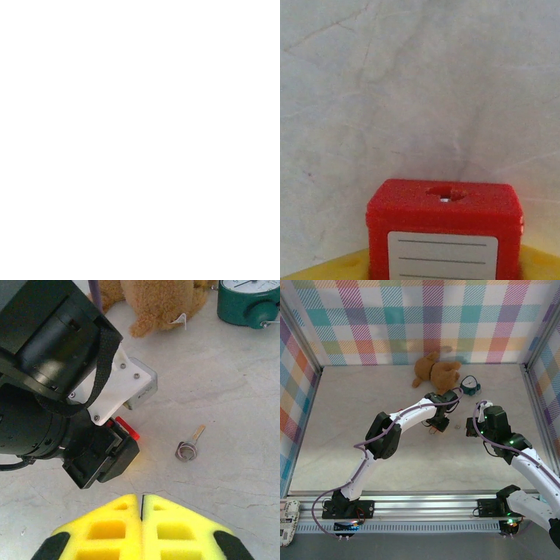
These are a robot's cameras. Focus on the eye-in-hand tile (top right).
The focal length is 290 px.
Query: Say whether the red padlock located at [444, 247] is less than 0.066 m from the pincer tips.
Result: yes
